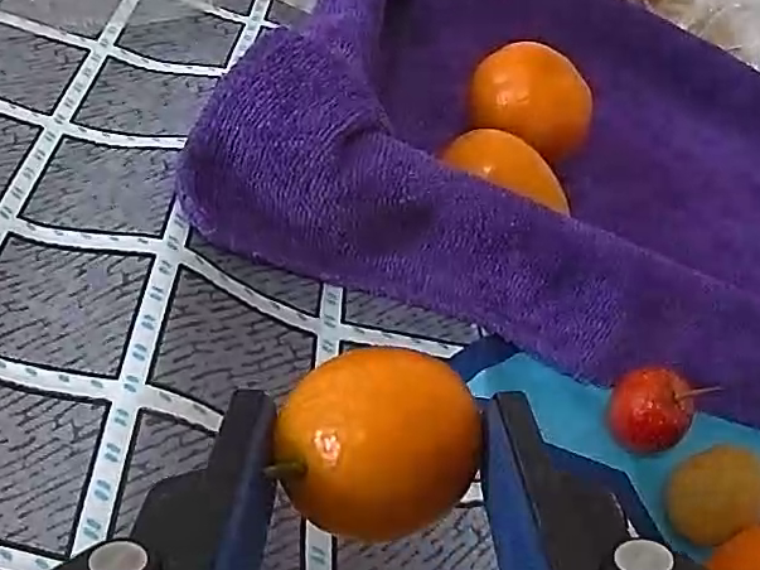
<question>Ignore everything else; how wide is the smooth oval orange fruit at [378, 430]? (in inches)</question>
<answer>It measures about 1.2 inches.</answer>
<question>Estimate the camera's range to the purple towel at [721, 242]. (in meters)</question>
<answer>About 0.280 meters from the camera.</answer>
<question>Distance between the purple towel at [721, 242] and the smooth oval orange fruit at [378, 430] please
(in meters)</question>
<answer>Looks like 0.222 meters.</answer>
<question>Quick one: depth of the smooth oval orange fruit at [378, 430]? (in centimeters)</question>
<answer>10.3 centimeters, roughly.</answer>
